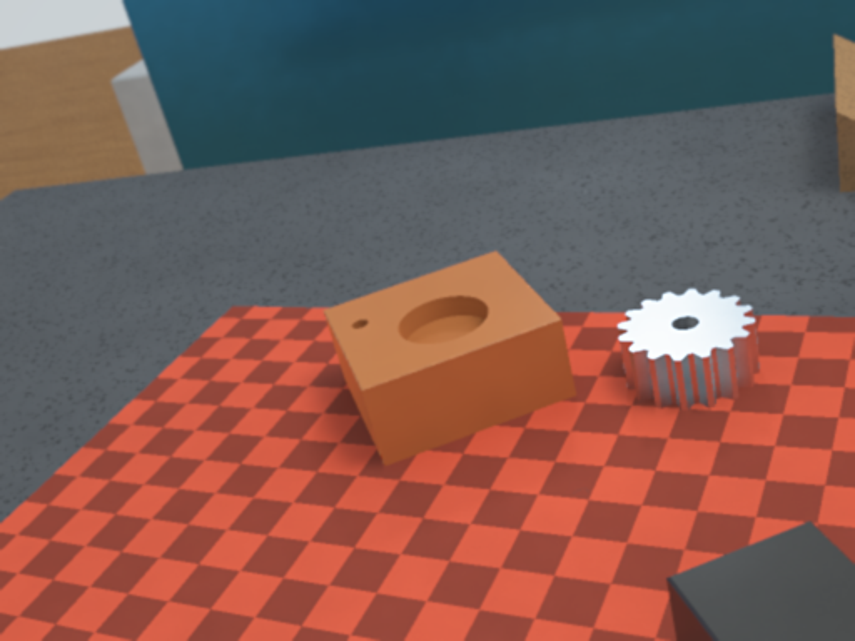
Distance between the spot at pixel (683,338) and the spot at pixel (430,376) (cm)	8.9 centimetres
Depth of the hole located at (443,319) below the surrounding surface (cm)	0.9 centimetres
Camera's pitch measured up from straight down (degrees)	62 deg
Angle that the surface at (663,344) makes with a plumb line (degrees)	90 deg
